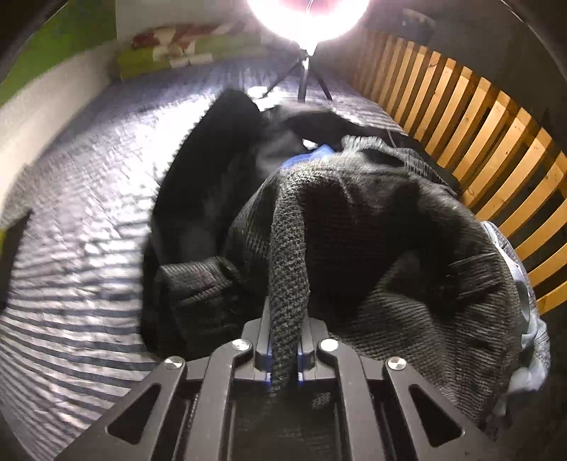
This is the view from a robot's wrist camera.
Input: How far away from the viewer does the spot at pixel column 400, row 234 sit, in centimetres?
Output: Estimated at 12.9 centimetres.
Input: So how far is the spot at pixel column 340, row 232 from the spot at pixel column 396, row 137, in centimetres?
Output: That's roughly 37.4 centimetres.
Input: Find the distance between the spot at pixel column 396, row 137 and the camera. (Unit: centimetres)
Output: Maybe 36.0 centimetres.
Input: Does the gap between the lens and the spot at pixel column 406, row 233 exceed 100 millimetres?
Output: yes
